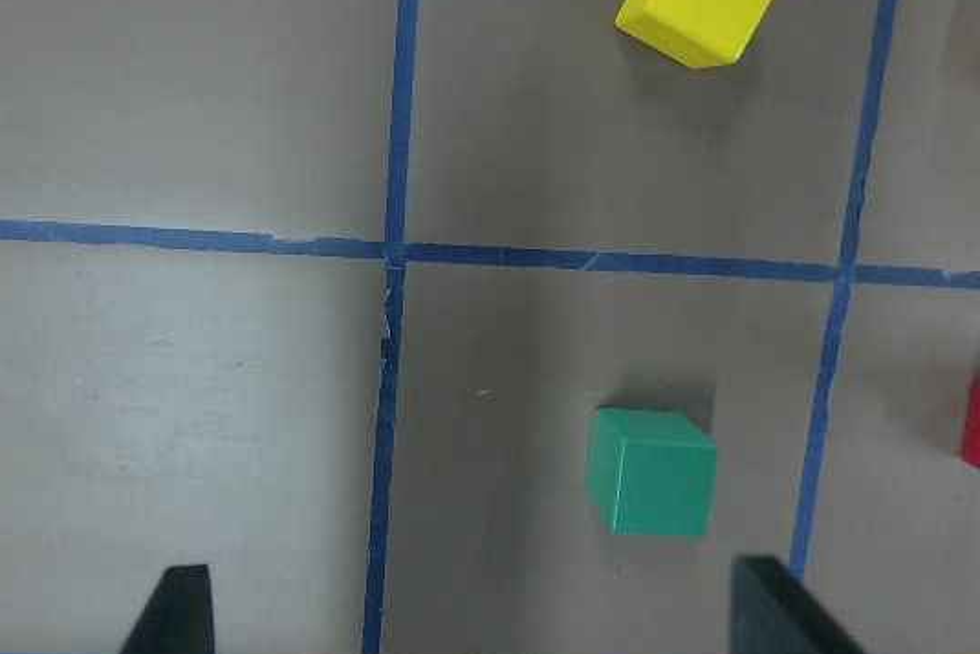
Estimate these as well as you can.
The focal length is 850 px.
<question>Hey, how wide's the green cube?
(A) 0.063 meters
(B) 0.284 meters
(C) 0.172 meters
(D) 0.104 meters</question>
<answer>A</answer>
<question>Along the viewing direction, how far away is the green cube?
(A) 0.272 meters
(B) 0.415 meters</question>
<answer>B</answer>
